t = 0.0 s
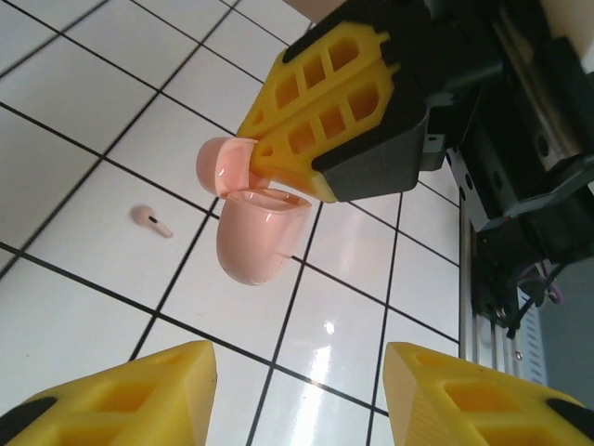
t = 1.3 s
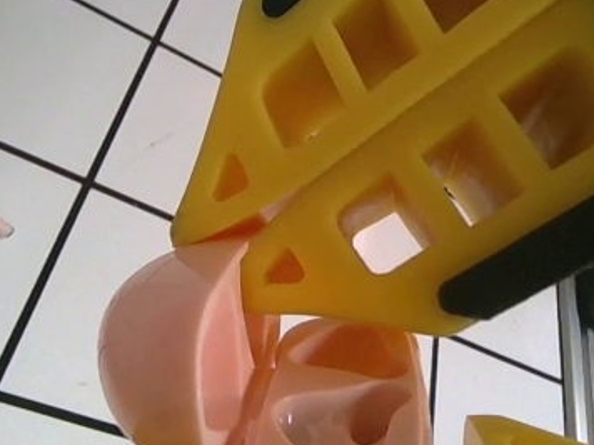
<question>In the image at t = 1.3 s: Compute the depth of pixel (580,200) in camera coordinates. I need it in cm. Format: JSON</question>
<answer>{"answer_cm": 6.7}</answer>
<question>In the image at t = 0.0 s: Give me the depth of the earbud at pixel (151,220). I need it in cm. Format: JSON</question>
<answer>{"answer_cm": 28.9}</answer>
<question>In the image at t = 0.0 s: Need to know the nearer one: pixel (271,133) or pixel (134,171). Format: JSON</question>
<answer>{"answer": "pixel (271,133)"}</answer>
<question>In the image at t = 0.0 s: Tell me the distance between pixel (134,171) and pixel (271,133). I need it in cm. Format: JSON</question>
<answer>{"answer_cm": 22.5}</answer>
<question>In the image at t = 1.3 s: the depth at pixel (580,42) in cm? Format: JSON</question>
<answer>{"answer_cm": 6.6}</answer>
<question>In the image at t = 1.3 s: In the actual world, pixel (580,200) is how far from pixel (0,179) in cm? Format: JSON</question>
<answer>{"answer_cm": 27.3}</answer>
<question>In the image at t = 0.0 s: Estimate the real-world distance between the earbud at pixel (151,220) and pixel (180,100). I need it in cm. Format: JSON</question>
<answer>{"answer_cm": 14.9}</answer>
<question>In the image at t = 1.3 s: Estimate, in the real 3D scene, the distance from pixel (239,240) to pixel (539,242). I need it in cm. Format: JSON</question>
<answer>{"answer_cm": 3.8}</answer>
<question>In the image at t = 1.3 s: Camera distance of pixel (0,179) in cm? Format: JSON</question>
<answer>{"answer_cm": 29.2}</answer>
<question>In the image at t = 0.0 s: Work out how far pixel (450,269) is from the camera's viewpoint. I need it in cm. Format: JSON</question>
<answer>{"answer_cm": 44.6}</answer>
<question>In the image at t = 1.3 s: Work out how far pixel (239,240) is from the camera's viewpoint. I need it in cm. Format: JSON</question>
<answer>{"answer_cm": 8.8}</answer>
